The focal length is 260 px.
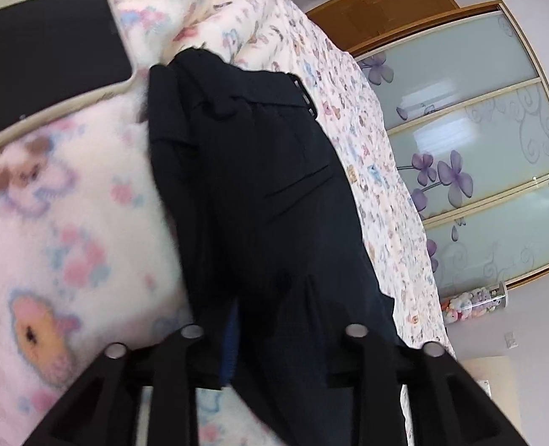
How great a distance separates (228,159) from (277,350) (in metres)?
0.090

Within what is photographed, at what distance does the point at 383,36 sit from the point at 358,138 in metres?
1.947

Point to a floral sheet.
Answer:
(381, 179)

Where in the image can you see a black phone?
(22, 66)

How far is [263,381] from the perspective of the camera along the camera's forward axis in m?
0.109

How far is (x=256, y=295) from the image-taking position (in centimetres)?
11.3

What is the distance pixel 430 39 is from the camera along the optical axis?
4.906 feet

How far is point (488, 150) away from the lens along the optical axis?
5.092 feet

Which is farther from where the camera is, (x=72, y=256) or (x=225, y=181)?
(x=225, y=181)

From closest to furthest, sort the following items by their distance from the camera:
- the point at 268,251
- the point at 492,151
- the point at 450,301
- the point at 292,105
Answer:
1. the point at 268,251
2. the point at 292,105
3. the point at 492,151
4. the point at 450,301

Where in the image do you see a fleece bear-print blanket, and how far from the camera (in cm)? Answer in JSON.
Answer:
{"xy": [56, 247], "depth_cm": 5.7}

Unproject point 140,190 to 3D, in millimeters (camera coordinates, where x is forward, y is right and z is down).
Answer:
(91, -52, -12)

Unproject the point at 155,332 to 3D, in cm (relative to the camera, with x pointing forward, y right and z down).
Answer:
(8.2, -4.4, 4.0)

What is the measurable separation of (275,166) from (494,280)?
2709 mm

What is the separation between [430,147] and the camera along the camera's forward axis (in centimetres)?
181.8

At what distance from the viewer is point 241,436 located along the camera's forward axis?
3.56 inches

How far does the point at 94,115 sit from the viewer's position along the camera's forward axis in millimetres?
78

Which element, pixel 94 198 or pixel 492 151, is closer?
pixel 94 198

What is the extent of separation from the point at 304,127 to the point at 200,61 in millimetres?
102

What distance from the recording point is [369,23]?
1.854 meters
